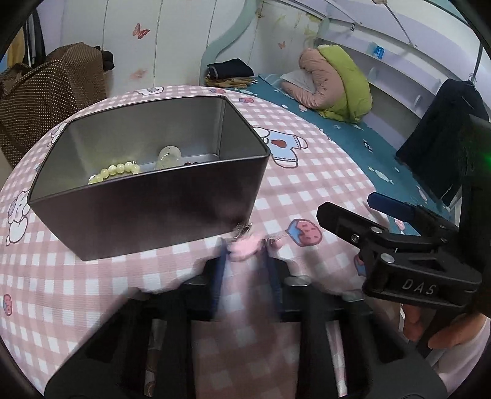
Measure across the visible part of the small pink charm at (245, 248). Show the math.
Physical span ≈ 1.5 cm
Edge pixels: (240, 238), (250, 256)
Apparent span = √((250 - 240)² + (256 - 238)²) = 21 px
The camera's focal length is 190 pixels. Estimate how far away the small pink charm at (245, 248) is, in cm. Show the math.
Depth = focal length × physical span / apparent span = 190 × 1.5 / 21 = 13.6 cm
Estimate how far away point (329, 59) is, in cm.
98.7
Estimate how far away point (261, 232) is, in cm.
14.4
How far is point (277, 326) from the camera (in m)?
0.098
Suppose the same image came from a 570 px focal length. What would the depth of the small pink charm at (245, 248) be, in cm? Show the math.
Depth = focal length × physical span / apparent span = 570 × 1.5 / 21 = 40.7 cm
